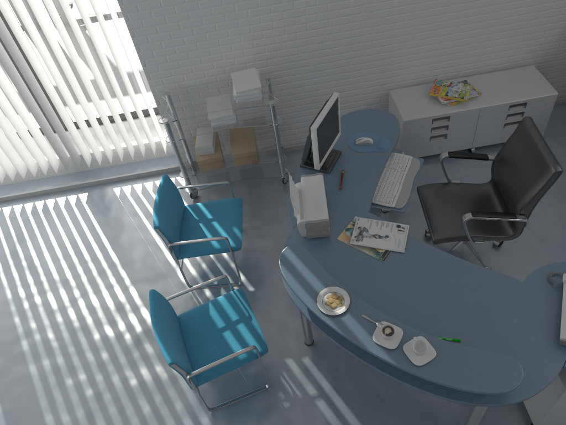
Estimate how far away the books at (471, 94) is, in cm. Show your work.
Edge pixels: (443, 102), (478, 88)
True size ~ 30.3 cm
Apparent size = sqrt((478 - 443)**2 + (102 - 88)**2) = 38 px
Focal length ~ 490 px
Depth = focal length * true size / apparent size = 490 * 30.3 / 38 = 390.7 cm
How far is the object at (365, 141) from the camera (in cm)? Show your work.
Edge pixels: (355, 141), (373, 141)
True size ~ 12.0 cm
Apparent size = 373 - 355 = 18 px
Depth = focal length * true size / apparent size = 490 * 12.0 / 18 = 326.7 cm
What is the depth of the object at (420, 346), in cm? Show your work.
Edge pixels: (420, 336), (420, 355)
True size ~ 8.2 cm
Apparent size = 355 - 336 = 19 px
Depth = focal length * true size / apparent size = 490 * 8.2 / 19 = 211.5 cm
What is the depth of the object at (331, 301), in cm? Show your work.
Edge pixels: (316, 301), (350, 301)
True size ~ 16.1 cm
Apparent size = 350 - 316 = 34 px
Depth = focal length * true size / apparent size = 490 * 16.1 / 34 = 232.0 cm
